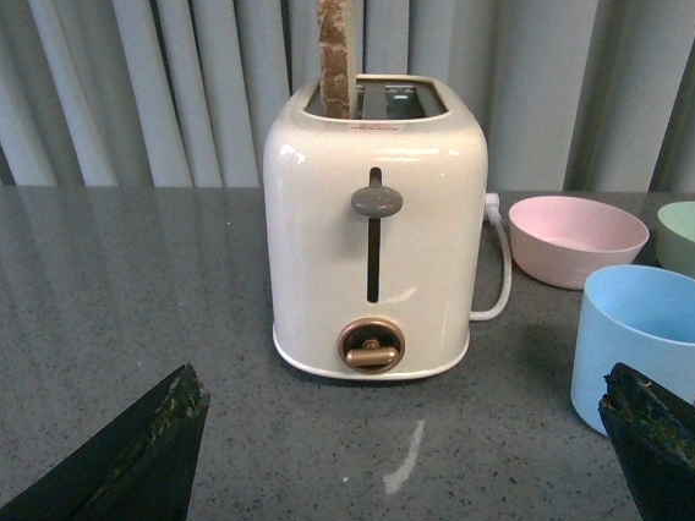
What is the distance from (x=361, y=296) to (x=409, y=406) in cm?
8.1

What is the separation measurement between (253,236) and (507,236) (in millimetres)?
265

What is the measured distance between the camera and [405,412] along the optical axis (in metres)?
0.296

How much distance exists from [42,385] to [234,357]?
0.409 ft

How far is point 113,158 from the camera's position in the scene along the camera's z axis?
2.141 feet

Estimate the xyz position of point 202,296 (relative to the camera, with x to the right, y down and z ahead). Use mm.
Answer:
(-122, 31, 413)

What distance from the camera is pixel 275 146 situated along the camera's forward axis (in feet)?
0.864

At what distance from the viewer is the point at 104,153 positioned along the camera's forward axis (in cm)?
64.0

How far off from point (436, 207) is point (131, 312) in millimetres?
268

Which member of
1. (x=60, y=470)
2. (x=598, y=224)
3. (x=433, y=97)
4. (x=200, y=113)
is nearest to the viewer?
(x=60, y=470)

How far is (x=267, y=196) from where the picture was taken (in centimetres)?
27.8

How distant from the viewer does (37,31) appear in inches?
22.53

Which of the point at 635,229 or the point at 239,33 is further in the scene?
the point at 239,33

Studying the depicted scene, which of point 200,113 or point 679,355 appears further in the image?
point 200,113

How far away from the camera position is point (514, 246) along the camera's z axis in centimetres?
43.9

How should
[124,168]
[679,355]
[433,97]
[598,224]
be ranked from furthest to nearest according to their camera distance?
1. [124,168]
2. [598,224]
3. [433,97]
4. [679,355]

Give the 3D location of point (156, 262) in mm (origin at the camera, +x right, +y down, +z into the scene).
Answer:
(-183, 2, 467)

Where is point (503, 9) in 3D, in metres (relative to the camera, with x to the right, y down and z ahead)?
(0.180, -0.290, 0.562)

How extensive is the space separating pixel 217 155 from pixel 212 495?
1.547 feet

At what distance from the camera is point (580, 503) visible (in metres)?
0.241

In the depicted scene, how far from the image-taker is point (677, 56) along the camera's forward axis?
0.545m

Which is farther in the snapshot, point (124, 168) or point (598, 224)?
point (124, 168)

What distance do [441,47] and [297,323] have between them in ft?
1.299
